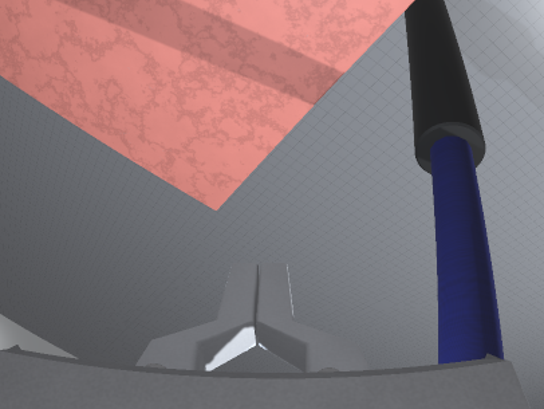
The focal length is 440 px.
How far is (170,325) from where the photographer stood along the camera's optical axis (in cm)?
270.3

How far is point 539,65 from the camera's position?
99.6cm

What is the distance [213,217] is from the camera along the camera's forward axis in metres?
1.775

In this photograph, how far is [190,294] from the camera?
91.12 inches

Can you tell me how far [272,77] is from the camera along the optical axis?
1.654 feet

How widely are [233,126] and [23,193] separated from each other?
6.186ft

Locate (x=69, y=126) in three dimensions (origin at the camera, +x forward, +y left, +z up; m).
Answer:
(1.573, 0.794, 0.289)

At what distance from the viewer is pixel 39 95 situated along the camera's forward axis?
60.8 centimetres

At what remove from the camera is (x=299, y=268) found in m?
1.912

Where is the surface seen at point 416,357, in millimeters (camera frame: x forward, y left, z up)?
(2375, -826, -905)

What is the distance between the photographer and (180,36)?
0.488 meters

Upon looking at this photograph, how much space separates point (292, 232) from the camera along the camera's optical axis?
5.691 feet

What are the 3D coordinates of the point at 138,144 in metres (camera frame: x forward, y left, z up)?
(0.637, 0.201, 0.088)
